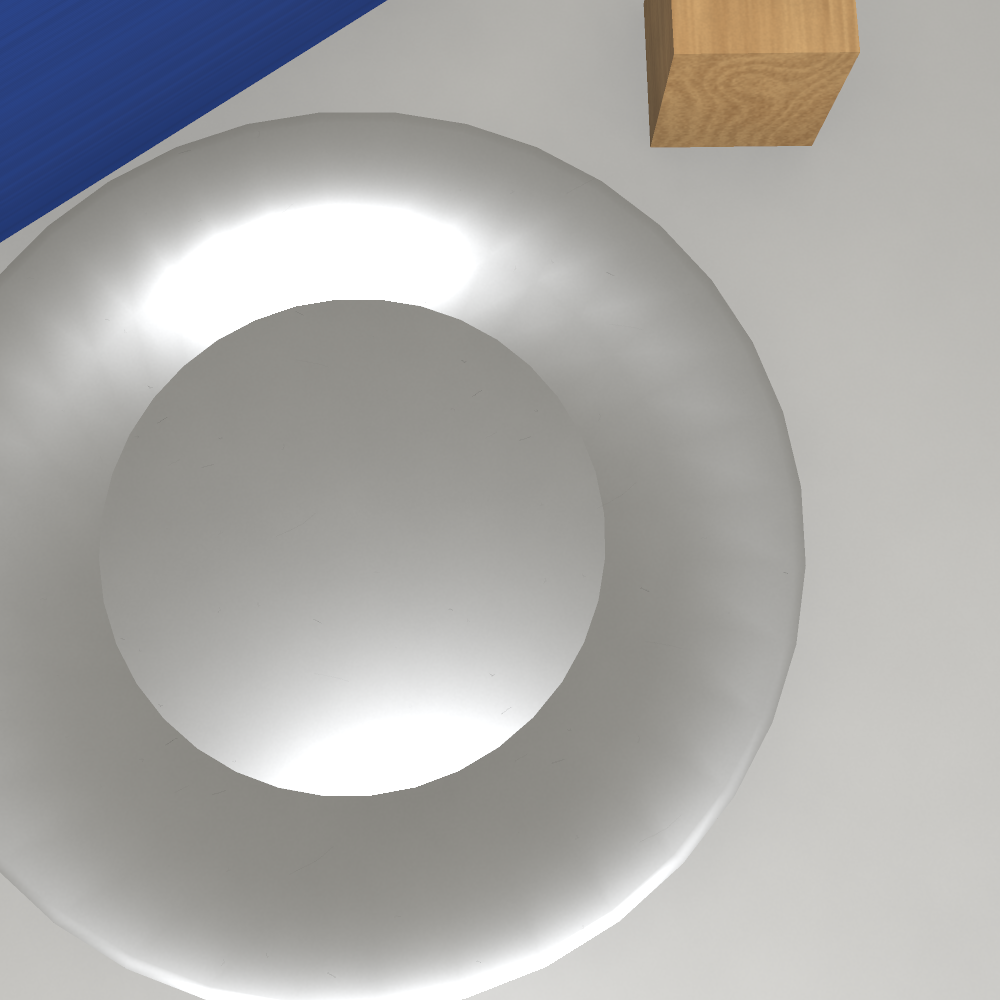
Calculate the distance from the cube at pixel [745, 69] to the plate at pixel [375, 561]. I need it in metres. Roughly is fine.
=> 0.16m
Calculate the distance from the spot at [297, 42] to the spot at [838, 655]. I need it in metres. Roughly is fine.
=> 0.23m
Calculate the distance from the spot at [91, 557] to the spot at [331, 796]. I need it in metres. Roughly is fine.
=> 0.09m
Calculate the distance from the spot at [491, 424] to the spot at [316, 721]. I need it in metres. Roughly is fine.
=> 0.09m
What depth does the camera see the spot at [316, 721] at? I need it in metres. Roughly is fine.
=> 0.30m
